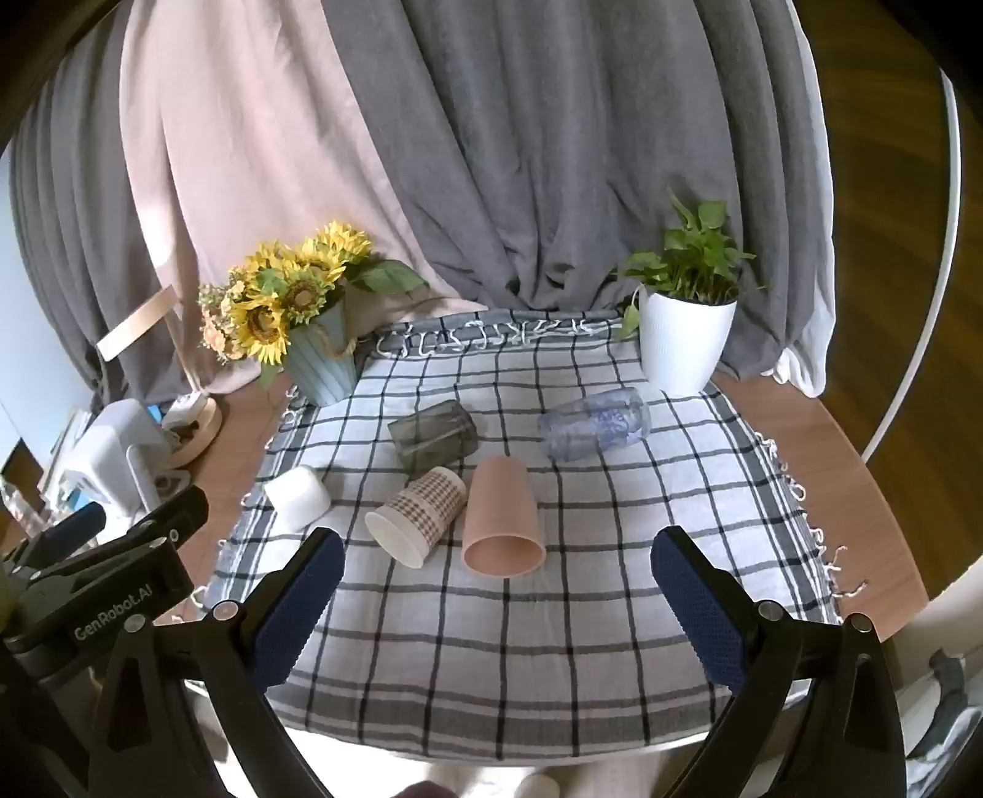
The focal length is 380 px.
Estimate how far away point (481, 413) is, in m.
0.523
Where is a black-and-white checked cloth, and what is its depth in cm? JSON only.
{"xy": [553, 645], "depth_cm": 28.6}
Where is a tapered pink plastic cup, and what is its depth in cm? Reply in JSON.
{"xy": [502, 520], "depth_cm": 31.3}
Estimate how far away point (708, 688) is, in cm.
22.6
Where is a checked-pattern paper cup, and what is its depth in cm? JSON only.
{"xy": [418, 513], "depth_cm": 34.0}
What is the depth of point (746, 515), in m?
0.346
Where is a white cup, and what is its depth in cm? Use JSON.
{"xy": [298, 496], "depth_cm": 38.0}
